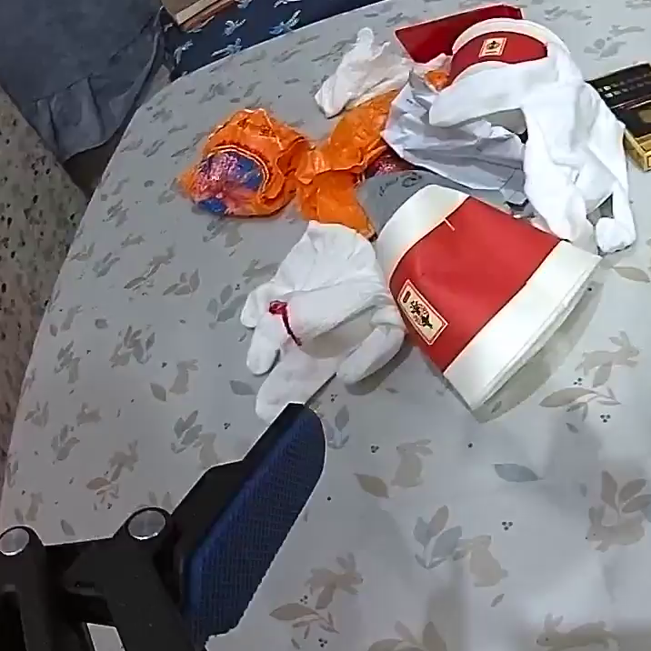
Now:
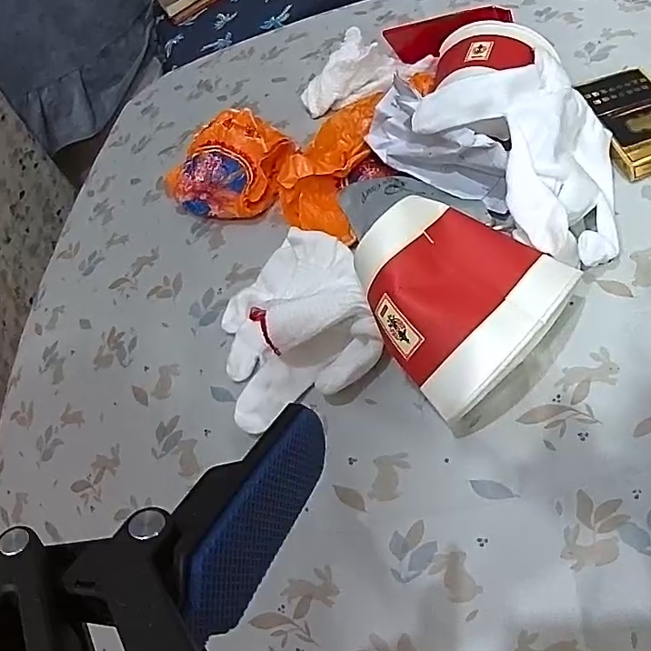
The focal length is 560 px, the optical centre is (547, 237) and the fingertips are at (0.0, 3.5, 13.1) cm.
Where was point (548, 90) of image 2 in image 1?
[562, 82]
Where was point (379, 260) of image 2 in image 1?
[401, 248]
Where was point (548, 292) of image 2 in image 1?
[567, 277]
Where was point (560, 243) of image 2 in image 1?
[578, 229]
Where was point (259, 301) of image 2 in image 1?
[279, 294]
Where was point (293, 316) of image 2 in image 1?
[314, 307]
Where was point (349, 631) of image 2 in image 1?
[373, 620]
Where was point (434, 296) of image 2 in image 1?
[456, 282]
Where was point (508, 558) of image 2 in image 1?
[533, 541]
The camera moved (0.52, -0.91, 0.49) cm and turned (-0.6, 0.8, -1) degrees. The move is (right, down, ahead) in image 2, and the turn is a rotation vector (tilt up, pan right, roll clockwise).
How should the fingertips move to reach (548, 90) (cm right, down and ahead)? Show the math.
Same point in image 1: (562, 82)
Lens distortion: too large to triangulate
Depth by eye ~ 30.3 cm
Right of the camera ~ 0.1 cm
Down from the camera ~ -8.2 cm
From the fingertips = (right, down, depth) - fingertips = (0.1, -8.2, 30.3) - (0.0, 3.5, 13.1) = (0.1, -11.7, 17.2) cm
Would the fingertips close on that exact spot? no
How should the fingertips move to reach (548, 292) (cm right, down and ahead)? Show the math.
Same point in image 1: (567, 277)
Lens distortion: small
Corrected for the turn = (567, 277) rotated by (0.6, -0.8, 1) degrees = (559, 271)
Parallax in y = 271 - 292 = -21 px
Pixels from centre = 271 - 237 = 34 px
Depth = (focal length * move down - pixels from centre * move ahead) / parallax = (560 * (-0.91) - 34 * 0.49) / (-21) = (-509.6 - 16.66) / (-21) = -526.26 / (-21) = 25.1 cm
Right of the camera = (x - centre x) * depth / focal length = (548 - 547) * 25.1 / 560 = 0.0 cm
Down from the camera = (y - centre y) * depth / focal length = (292 - 237) * 25.1 / 560 = 2.5 cm
From the fingertips = (right, down, depth) - fingertips = (0.0, 2.5, 25.1) - (0.0, 3.5, 13.1) = (0.0, -1.0, 12.0) cm
Would the fingertips close on that exact spot? no
